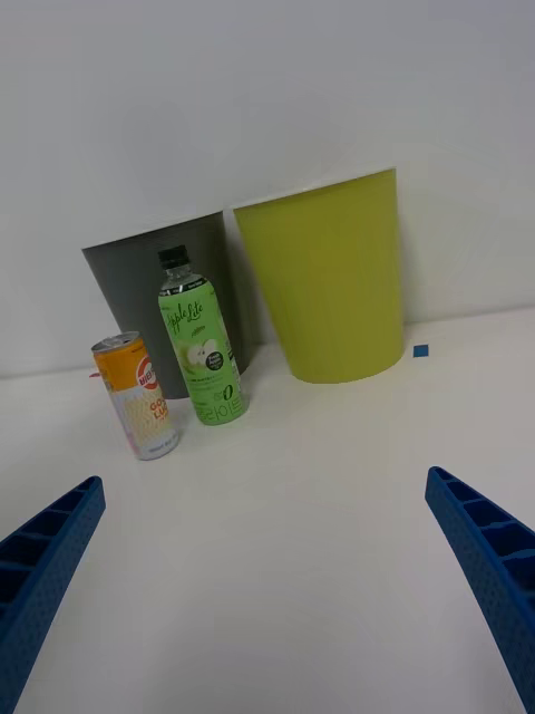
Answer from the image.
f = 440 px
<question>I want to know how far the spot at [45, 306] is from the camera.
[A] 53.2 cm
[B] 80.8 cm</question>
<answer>[B] 80.8 cm</answer>
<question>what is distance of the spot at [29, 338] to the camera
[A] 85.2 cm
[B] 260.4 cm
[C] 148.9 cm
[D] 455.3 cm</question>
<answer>[A] 85.2 cm</answer>
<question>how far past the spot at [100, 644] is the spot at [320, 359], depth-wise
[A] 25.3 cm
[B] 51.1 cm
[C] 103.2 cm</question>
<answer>[A] 25.3 cm</answer>
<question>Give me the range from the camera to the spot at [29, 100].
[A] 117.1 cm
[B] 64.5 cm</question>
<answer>[B] 64.5 cm</answer>
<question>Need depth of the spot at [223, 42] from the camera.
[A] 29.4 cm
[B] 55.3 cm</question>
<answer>[B] 55.3 cm</answer>
